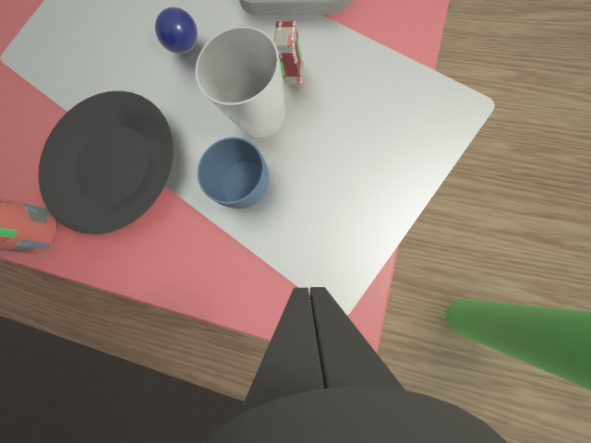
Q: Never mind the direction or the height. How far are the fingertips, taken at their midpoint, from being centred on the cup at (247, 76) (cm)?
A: 19.4
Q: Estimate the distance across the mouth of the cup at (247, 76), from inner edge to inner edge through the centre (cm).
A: 6.8
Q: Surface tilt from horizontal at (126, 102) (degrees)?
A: 20
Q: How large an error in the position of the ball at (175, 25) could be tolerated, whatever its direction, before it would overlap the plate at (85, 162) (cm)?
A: 5.9
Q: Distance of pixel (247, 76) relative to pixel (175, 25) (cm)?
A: 9.7
